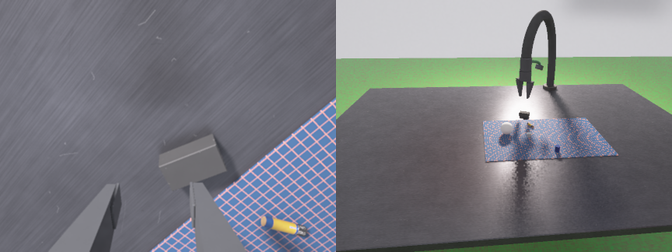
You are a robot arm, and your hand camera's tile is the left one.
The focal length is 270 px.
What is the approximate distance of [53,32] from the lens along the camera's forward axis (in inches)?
7.70

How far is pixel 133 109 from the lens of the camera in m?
0.22

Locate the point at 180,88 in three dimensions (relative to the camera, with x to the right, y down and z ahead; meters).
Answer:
(0.010, -0.030, 0.212)

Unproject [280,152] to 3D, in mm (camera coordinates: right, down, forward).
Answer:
(98, 23, 231)

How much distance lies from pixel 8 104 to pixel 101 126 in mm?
75

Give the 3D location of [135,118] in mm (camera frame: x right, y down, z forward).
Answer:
(-27, -6, 223)

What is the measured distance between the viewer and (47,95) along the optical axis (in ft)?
0.71

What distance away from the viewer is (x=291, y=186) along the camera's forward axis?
0.807 ft

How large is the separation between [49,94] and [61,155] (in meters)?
0.06

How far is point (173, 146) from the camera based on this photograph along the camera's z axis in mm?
233

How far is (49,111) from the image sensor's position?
0.22 meters

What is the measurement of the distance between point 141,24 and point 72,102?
0.08m

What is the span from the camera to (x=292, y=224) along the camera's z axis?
25.7 centimetres

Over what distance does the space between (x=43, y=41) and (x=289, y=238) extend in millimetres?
290

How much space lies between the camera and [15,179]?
0.25 meters

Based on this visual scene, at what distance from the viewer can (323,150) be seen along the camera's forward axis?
230 millimetres
